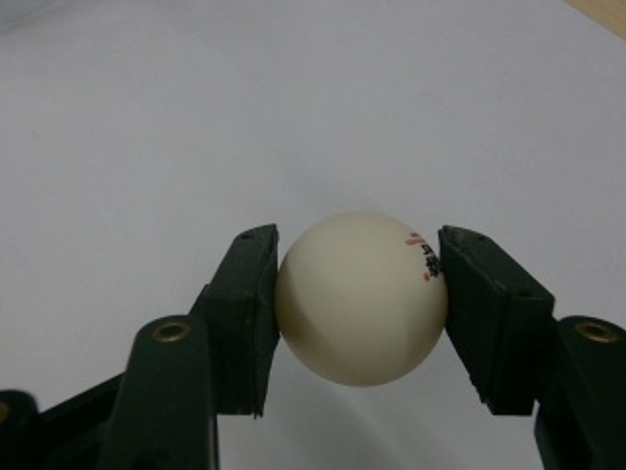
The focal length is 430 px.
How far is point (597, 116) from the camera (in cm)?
22.8
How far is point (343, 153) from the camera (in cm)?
20.2
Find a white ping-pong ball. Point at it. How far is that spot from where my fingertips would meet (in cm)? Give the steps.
Where the fingertips would meet: pixel (357, 267), depth ≈ 11.2 cm
White ping-pong ball: pixel (360, 296), depth ≈ 8.4 cm
Forward = object depth - fingertip depth = 8.4 - 11.2 = -2.8 cm
Right of the fingertips ≈ -0.2 cm
Down from the fingertips ≈ 0.4 cm
Distance = sqrt(forward^2 + right^2 + down^2) = sqrt((-2.8)^2 + (-0.2)^2 + 0.4^2) = 2.8 cm
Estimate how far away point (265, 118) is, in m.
0.21
